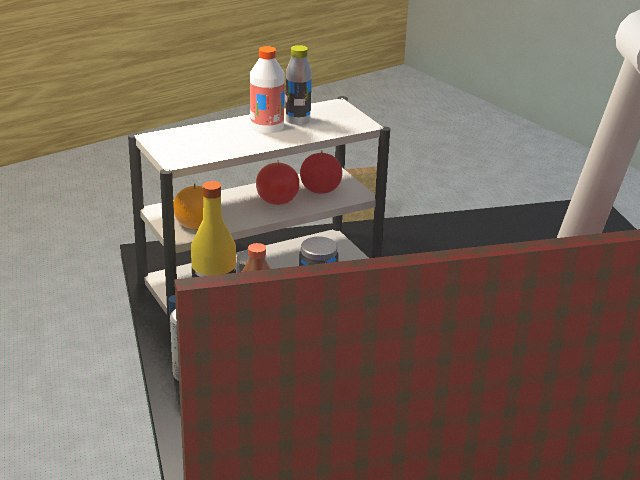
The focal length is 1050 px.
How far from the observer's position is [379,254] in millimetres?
2056

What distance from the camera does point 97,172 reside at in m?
4.326

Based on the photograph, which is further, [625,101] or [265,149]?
[265,149]

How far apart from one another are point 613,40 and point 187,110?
1.889m

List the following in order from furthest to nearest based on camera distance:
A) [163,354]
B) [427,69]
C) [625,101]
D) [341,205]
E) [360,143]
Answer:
[427,69] → [360,143] → [341,205] → [163,354] → [625,101]

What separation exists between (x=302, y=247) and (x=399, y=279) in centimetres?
91.1

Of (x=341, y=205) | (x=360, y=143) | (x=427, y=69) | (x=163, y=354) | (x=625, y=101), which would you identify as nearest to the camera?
(x=625, y=101)

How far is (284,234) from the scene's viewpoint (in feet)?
7.222

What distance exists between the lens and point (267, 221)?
1.915m

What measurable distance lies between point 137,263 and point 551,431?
1.054 meters

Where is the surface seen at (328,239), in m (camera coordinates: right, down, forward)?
(0.016, -0.001, 1.924)

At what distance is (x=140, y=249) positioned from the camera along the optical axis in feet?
6.495

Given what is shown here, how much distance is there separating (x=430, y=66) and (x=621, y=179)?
12.833ft

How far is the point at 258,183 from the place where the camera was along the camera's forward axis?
1943 mm

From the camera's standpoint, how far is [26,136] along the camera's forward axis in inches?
171.55

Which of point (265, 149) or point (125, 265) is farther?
point (125, 265)

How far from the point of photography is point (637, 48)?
4.679ft

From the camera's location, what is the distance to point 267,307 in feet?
3.187

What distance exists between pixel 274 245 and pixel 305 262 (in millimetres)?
247

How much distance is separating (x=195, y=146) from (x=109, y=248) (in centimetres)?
204.2

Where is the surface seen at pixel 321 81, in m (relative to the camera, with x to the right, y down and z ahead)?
(0.007, -0.786, 5.227)

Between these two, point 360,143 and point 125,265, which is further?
point 360,143

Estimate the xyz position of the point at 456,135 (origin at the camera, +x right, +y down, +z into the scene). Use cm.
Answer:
(61.6, -47.1, 475.4)
